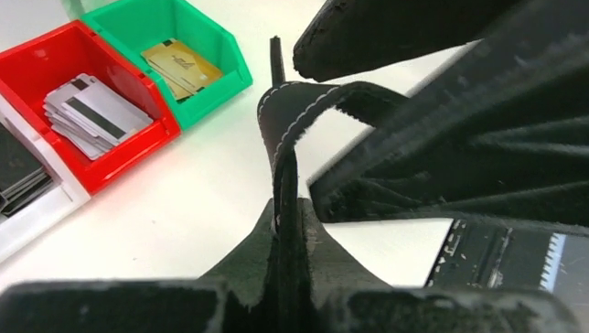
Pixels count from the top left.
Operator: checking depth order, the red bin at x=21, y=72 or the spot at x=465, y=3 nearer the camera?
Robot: Of the two, the red bin at x=21, y=72 and the spot at x=465, y=3, the one nearest the camera is the spot at x=465, y=3.
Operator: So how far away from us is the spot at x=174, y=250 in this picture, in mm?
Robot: From where the picture was taken, the spot at x=174, y=250 is about 416 mm away.
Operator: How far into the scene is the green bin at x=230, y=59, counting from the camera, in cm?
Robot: The range from the camera to the green bin at x=230, y=59 is 51 cm.
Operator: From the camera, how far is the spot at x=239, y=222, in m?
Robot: The estimated depth of the spot at x=239, y=222 from the camera is 0.44 m.
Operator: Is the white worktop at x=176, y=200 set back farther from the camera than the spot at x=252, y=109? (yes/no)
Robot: no
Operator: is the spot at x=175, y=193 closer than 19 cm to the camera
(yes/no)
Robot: no
